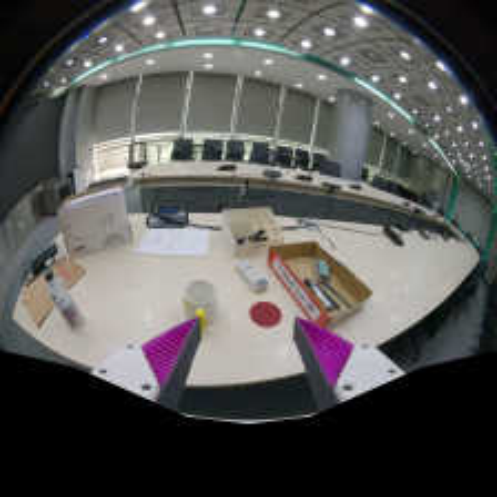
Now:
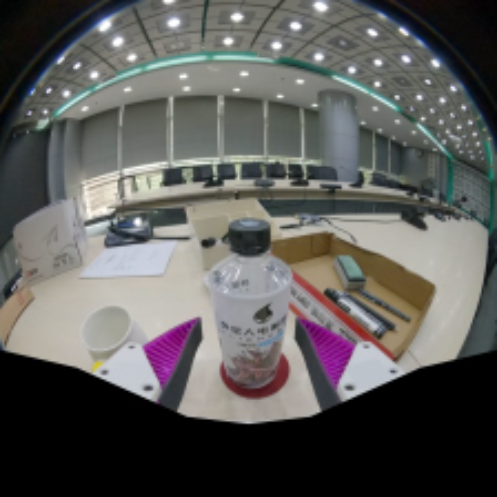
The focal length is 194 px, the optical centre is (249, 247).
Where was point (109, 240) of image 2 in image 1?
[152, 222]
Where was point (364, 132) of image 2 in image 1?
[376, 131]
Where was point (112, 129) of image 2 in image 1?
[128, 97]
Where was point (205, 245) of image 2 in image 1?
[239, 243]
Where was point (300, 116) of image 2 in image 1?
[316, 106]
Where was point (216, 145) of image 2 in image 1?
[229, 122]
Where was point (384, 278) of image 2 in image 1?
[343, 279]
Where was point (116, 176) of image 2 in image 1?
[127, 141]
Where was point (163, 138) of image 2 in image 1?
[178, 110]
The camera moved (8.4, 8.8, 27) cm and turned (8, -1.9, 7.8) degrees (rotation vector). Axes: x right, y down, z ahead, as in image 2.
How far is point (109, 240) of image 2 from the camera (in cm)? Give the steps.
Match in image 1: (152, 222)
Lens distortion: too large to triangulate
Depth by eye ≈ 58.8 cm
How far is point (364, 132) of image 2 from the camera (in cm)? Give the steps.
Match in image 1: (376, 131)
Lens distortion: too large to triangulate
Depth by eye ≈ 569.3 cm
